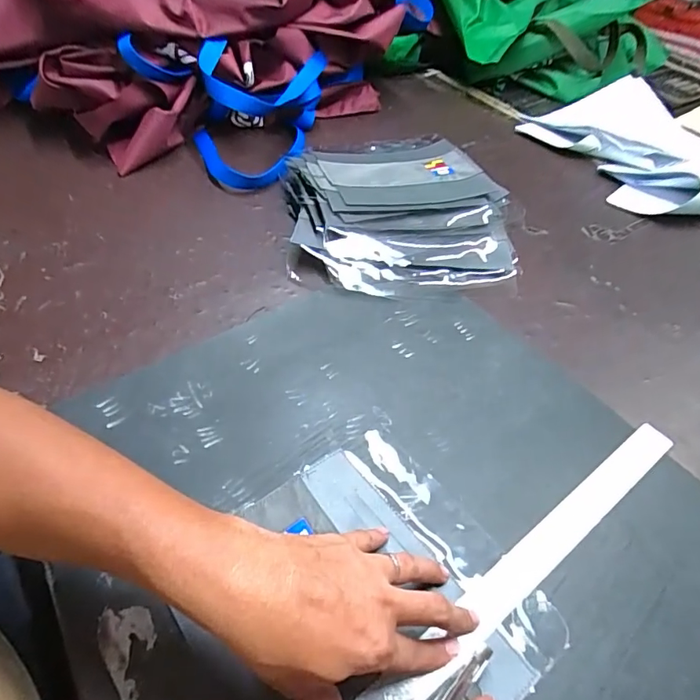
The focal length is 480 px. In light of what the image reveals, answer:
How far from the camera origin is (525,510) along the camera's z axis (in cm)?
40.6

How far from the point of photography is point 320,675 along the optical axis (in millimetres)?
257

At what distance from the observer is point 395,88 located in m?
0.966

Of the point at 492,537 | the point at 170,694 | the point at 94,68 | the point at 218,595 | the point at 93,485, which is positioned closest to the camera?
the point at 218,595

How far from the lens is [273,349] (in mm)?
512

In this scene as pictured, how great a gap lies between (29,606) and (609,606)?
450mm

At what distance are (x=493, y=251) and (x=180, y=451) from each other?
44.1 cm

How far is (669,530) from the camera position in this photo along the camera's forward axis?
15.88 inches

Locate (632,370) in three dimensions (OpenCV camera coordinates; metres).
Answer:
(0.304, 0.022, 0.520)

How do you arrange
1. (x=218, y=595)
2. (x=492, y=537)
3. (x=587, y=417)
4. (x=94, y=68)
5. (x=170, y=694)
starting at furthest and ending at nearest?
(x=94, y=68)
(x=587, y=417)
(x=492, y=537)
(x=170, y=694)
(x=218, y=595)

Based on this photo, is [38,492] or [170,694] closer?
[38,492]

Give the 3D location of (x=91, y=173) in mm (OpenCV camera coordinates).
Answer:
(-385, -262, 720)

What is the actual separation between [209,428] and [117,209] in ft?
1.326

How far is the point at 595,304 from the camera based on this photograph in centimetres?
58.7

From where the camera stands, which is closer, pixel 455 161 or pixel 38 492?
pixel 38 492

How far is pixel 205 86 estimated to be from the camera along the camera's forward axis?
2.289ft

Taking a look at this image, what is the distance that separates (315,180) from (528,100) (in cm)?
66.6

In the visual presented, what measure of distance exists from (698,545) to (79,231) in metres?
0.746

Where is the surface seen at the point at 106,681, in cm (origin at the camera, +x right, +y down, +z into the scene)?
(-16.0, 21.7, 31.8)

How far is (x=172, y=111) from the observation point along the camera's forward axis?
2.401ft

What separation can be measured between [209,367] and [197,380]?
19 millimetres

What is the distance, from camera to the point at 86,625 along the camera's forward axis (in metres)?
0.338

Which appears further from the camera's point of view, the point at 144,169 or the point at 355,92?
the point at 355,92
